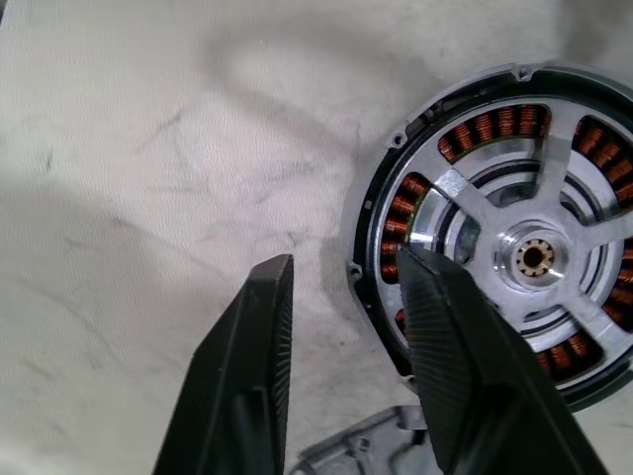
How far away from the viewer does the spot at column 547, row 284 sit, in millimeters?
116

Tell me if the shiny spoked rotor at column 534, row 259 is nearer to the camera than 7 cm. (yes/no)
No.

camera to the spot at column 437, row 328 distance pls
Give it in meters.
0.073

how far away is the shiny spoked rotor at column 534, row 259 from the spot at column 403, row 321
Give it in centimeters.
4.4

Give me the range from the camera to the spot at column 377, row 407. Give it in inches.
5.9

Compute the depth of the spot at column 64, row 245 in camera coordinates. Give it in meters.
0.142

